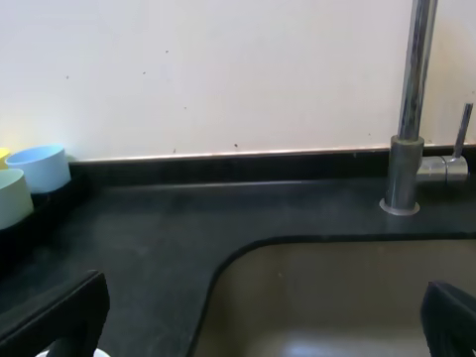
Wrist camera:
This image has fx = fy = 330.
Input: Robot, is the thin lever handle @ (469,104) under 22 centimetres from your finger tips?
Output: no
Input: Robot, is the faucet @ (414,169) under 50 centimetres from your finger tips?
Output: yes
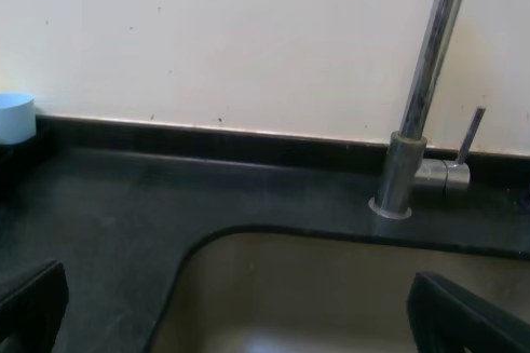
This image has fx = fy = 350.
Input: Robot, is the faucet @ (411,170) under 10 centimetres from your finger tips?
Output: no
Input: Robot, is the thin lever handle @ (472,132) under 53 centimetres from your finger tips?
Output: yes
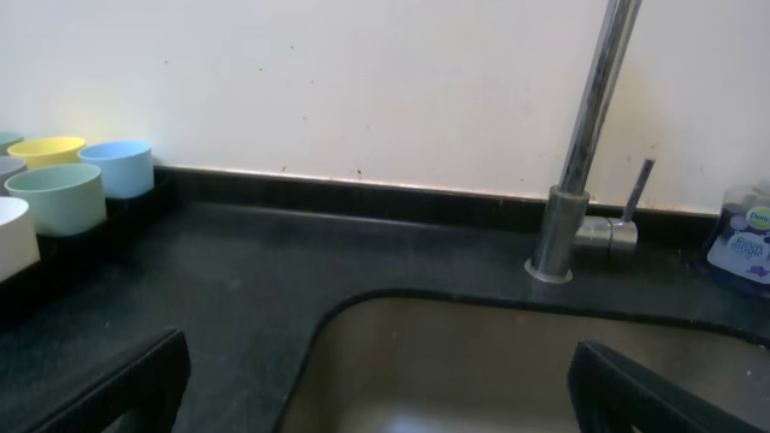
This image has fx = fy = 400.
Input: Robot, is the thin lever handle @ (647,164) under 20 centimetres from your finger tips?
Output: no
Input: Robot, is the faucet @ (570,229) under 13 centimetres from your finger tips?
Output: no
